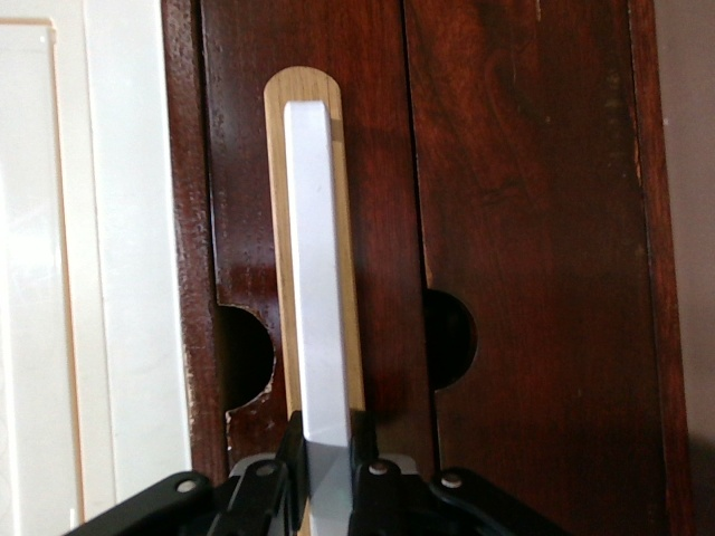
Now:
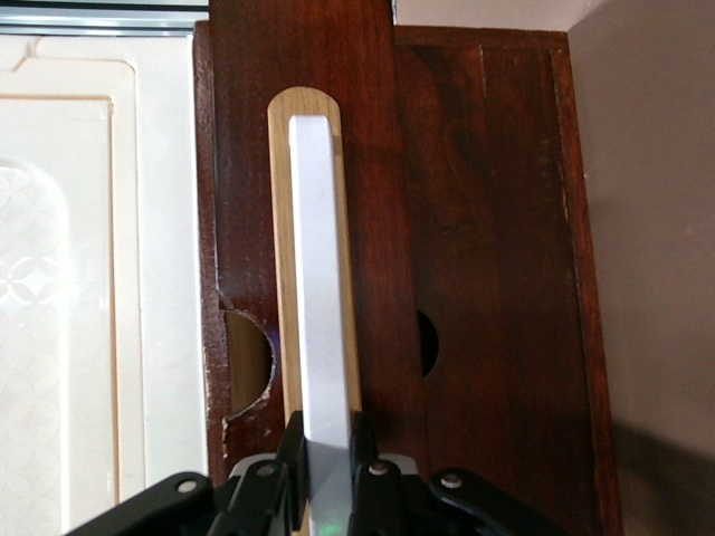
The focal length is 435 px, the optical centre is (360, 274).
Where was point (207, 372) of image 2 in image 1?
[189, 376]
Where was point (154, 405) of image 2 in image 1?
[125, 417]
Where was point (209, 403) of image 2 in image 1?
[193, 414]
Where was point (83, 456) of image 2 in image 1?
[37, 481]
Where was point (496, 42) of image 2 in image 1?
out of view
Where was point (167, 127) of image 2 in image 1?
[127, 62]
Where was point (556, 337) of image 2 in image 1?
[622, 327]
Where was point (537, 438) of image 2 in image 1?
[597, 450]
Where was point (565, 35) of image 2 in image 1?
out of view
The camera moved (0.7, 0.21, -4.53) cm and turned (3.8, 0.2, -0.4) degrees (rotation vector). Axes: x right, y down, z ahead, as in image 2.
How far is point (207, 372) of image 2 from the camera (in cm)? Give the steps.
Same point in image 1: (189, 376)
Lens distortion: small
With the camera's turn undone = (189, 376) rotated by (-3.8, -0.2, 0.4) degrees = (183, 406)
Shift in y = 406 − 372 = 34 px
Pixels from centre = 406 − 274 = 132 px
Depth = (focal length × move down − pixels from centre × move ahead) ÷ shift = (435 × 0.21 − 132 × (-4.53)) ÷ 34 = (91.35 − (-597.96)) ÷ 34 = 689.31 ÷ 34 = 20.3 cm
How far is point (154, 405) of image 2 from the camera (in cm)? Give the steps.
Same point in image 1: (125, 417)
Lens distortion: small
With the camera's turn undone = (125, 417) rotated by (-3.8, -0.2, 0.4) degrees = (116, 448)
Shift in y = 448 − 405 = 43 px
Pixels from centre = 448 − 274 = 174 px
Depth = (focal length × move down − pixels from centre × move ahead) ÷ shift = (435 × 0.21 − 174 × (-4.53)) ÷ 43 = (91.35 − (-788.22)) ÷ 43 = 879.57 ÷ 43 = 20.5 cm
